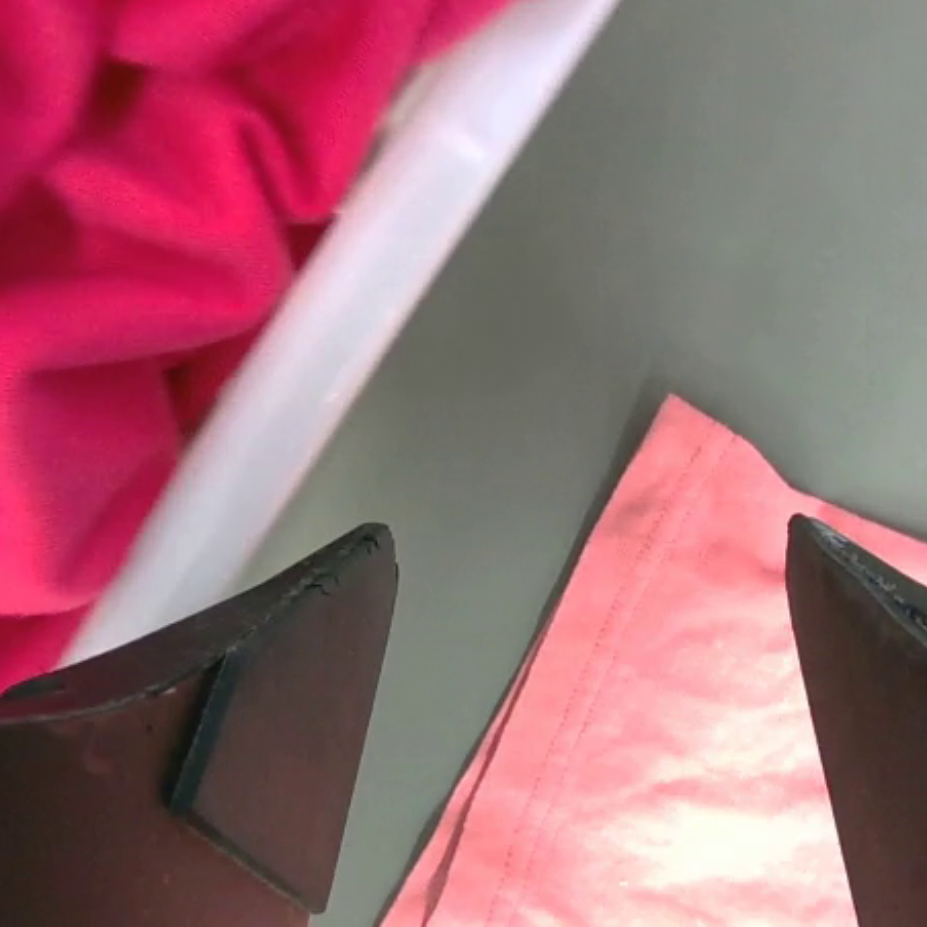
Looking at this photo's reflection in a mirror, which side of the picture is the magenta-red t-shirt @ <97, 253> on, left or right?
right
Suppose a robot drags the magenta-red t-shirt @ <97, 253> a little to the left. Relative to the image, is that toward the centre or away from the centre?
away from the centre
